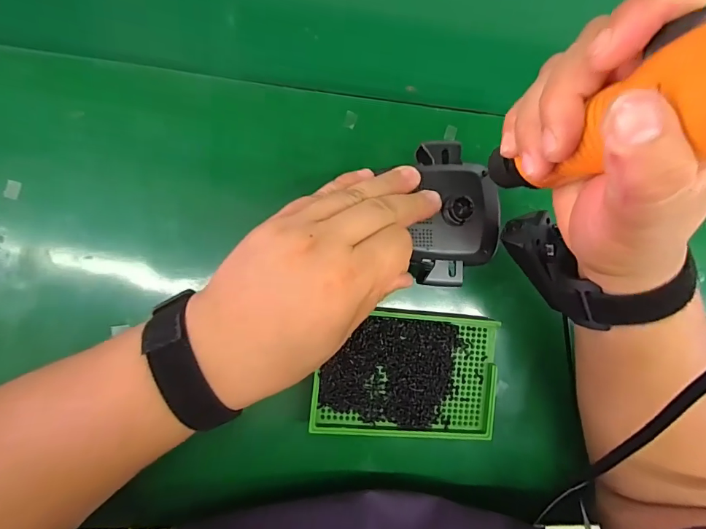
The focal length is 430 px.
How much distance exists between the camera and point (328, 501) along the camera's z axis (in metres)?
0.29

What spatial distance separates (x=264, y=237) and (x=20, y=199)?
21.3 cm

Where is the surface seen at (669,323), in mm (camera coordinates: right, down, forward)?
(164, 31, 204)

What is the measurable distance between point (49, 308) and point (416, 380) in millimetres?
266

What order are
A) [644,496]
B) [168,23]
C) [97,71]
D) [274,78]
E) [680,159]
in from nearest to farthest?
[680,159] → [644,496] → [97,71] → [168,23] → [274,78]

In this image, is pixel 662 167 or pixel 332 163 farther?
pixel 332 163

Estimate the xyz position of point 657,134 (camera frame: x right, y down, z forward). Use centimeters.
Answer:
(9.1, -3.9, 11.7)

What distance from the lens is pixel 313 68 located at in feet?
1.85

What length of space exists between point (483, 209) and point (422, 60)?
1.299ft

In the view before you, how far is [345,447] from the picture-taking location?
331 millimetres

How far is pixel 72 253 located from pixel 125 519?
182 mm

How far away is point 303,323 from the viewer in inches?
8.29

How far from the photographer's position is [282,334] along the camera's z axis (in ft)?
0.69

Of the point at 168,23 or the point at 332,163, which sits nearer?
the point at 332,163

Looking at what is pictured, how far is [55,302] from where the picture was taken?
32.6 centimetres

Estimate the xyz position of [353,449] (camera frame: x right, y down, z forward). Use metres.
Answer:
(0.002, 0.143, 0.332)

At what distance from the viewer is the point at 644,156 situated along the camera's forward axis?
120 millimetres

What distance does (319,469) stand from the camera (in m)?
0.33

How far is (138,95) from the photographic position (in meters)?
0.33

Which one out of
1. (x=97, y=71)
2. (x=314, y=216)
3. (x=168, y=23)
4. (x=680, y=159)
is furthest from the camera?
(x=168, y=23)

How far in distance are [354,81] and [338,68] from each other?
2.8cm

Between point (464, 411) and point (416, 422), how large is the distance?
41mm

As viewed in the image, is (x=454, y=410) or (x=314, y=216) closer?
(x=314, y=216)
